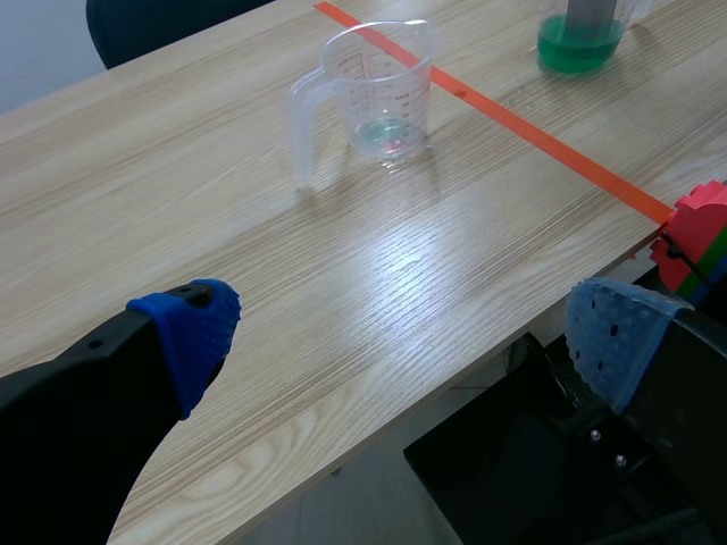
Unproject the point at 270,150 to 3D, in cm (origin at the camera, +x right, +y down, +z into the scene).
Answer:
(-9.3, -12.8, 43.4)

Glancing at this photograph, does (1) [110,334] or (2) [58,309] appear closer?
(1) [110,334]

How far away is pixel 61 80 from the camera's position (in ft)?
2.794

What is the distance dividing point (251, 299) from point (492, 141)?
251 mm

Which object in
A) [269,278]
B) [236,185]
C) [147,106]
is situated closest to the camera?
[269,278]

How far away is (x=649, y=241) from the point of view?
32.2cm

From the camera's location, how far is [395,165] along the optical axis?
0.396 metres

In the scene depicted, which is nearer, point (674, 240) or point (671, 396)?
point (671, 396)

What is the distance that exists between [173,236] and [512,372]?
0.387 meters

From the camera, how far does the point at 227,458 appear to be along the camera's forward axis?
266 mm

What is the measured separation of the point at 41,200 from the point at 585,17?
54.5 centimetres

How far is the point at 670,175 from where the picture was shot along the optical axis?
0.350 meters

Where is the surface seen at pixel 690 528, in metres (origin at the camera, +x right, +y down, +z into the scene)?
(0.280, 0.215, 0.383)

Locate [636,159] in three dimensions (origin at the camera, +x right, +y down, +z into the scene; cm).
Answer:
(22.2, -10.0, 36.4)

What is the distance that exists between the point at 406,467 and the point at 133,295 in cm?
75.2

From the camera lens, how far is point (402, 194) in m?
0.374

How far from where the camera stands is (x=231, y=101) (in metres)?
0.495

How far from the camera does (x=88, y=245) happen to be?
39.0 centimetres

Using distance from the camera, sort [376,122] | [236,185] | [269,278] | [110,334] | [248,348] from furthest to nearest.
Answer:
[236,185] > [376,122] > [269,278] > [248,348] > [110,334]

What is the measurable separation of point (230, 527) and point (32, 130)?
20.46 inches

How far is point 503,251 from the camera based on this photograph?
0.327m

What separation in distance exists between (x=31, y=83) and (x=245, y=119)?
1.949 ft

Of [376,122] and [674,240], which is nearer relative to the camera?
[674,240]
